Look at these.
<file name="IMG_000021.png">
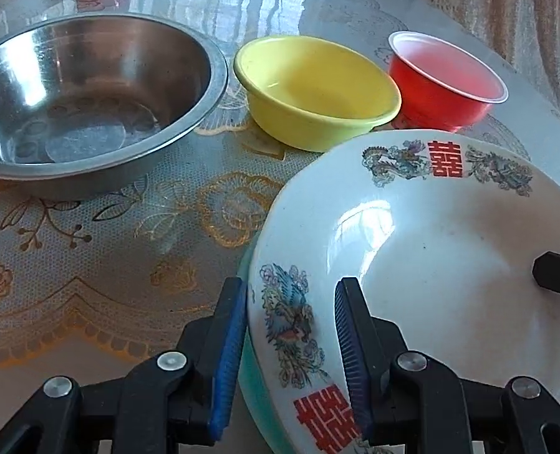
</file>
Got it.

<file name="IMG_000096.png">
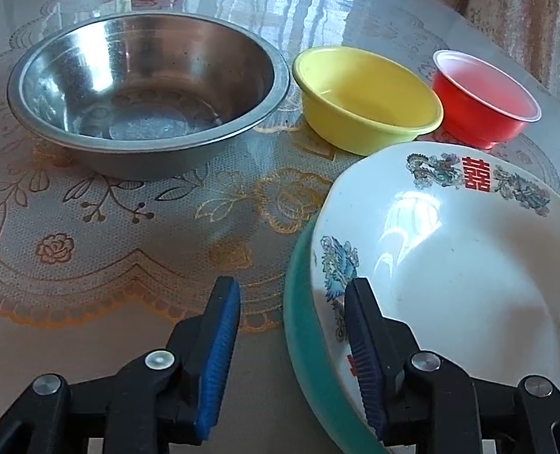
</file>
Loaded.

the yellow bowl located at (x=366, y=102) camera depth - 12.1 in
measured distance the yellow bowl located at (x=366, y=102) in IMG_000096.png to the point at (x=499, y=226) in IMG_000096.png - 6.3 in
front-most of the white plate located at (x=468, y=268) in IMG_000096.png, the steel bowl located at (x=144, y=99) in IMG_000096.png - The white plate
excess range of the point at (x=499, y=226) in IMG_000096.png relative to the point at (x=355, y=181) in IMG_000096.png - 1.2 in
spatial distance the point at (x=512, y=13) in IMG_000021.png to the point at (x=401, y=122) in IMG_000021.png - 32.5 in
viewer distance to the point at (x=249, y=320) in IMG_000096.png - 6.9 in
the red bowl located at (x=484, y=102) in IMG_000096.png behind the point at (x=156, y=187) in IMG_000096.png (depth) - 1.8 in
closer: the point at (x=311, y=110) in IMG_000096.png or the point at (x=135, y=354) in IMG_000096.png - The point at (x=135, y=354) in IMG_000096.png
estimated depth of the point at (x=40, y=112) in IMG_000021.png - 8.6 in
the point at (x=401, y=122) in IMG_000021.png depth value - 11.8 in
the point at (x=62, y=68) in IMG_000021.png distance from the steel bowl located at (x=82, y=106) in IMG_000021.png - 1.3 in
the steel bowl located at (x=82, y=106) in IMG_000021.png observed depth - 9.1 in
